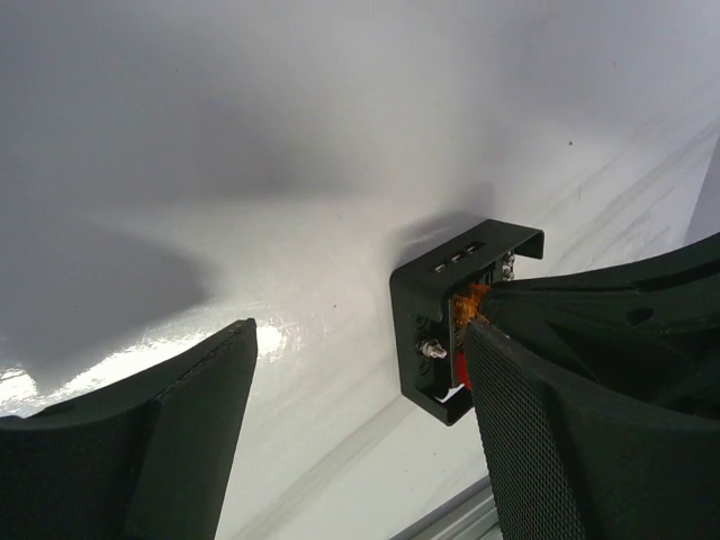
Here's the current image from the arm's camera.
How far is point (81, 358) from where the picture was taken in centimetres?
13.6
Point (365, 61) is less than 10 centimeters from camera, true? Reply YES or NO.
NO
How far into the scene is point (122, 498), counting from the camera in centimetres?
6.9
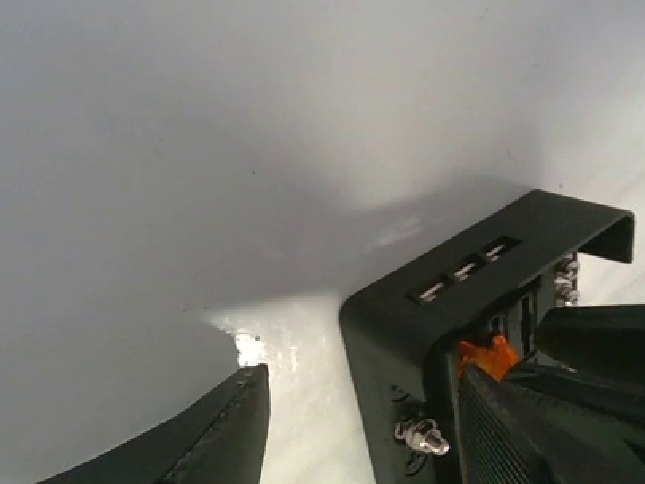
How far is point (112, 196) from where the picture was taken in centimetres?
12.3
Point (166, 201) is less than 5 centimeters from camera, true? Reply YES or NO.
NO
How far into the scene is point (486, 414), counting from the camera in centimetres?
11.4
